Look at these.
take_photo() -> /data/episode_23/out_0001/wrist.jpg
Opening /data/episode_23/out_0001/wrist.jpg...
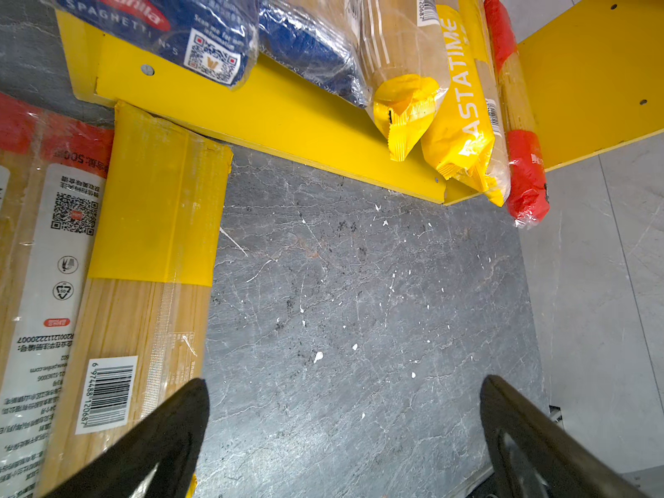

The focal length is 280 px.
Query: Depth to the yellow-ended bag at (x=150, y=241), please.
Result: 8.4 inches
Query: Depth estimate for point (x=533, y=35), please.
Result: 15.5 inches
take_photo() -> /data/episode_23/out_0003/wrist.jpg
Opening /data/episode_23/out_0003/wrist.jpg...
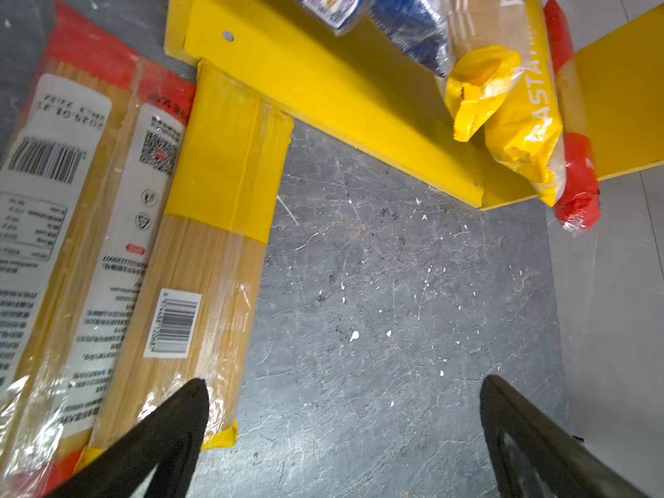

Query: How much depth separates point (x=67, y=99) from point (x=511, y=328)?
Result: 13.3 inches
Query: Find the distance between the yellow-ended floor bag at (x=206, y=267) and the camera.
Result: 8.0 inches
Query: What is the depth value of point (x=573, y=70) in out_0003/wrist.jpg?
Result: 13.3 inches
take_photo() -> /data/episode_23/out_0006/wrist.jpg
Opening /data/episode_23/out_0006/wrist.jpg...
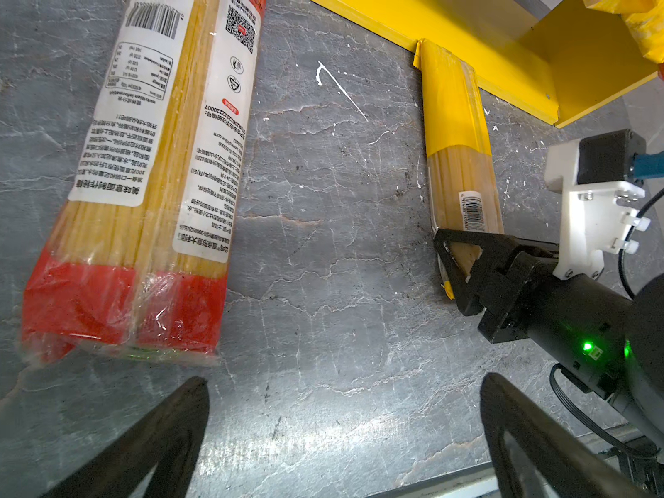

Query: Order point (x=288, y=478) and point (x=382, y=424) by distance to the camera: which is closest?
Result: point (x=288, y=478)
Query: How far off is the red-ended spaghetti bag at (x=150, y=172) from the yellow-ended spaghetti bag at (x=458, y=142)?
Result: 10.5 inches
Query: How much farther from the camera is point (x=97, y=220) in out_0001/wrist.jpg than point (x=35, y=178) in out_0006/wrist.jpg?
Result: 1.6 inches
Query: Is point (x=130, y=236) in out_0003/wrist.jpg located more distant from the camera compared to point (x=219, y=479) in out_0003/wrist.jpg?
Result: no
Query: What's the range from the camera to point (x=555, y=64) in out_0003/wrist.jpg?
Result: 13.2 inches
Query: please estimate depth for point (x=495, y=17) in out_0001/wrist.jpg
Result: 13.5 inches
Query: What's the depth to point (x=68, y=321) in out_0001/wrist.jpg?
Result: 7.4 inches
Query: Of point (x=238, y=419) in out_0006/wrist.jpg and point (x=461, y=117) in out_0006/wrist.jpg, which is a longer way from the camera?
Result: point (x=461, y=117) in out_0006/wrist.jpg
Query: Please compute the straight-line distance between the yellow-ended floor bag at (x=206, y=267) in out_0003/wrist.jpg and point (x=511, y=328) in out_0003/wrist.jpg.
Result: 21.0 inches
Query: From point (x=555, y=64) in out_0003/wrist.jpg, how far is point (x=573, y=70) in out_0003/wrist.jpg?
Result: 1.1 inches
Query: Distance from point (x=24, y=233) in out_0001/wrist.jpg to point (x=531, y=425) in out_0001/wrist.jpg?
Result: 10.3 inches
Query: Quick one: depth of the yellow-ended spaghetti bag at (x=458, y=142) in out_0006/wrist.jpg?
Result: 10.8 inches
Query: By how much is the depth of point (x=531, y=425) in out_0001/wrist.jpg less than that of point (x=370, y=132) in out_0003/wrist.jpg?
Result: 10.8 inches
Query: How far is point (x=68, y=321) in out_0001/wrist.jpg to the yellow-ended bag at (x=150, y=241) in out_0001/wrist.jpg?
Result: 2.5 inches
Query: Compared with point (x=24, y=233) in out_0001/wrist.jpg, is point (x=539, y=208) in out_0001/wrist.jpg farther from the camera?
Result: yes
